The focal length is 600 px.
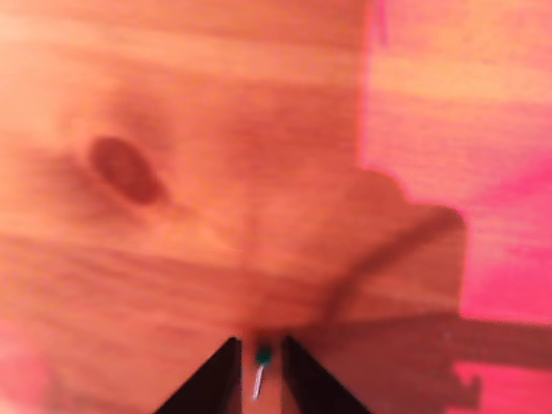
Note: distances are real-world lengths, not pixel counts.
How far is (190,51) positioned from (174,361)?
0.069 m

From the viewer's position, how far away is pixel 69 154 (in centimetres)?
12.4

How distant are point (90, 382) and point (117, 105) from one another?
68 mm

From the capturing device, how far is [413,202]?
0.118 m

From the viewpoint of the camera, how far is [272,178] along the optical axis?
120 millimetres

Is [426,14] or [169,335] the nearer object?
[426,14]

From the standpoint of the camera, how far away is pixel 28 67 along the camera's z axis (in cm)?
11.9

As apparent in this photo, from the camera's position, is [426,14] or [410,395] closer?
[426,14]

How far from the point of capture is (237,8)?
0.111m

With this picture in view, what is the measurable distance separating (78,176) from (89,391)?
0.054m

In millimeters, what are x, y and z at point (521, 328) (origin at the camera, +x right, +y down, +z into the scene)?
(49, 25, 124)

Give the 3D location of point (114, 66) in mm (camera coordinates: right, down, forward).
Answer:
(-31, -27, 117)

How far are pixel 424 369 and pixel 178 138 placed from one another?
2.78 inches

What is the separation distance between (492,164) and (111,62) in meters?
0.074

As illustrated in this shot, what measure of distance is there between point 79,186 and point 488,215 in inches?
3.24

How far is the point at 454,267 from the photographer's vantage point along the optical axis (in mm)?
122

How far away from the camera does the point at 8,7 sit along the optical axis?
11.6 cm

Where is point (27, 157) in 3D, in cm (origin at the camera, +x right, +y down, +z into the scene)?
(-5.2, -1.0, 12.6)

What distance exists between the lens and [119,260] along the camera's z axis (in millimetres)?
131

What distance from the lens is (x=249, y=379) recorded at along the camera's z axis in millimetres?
136
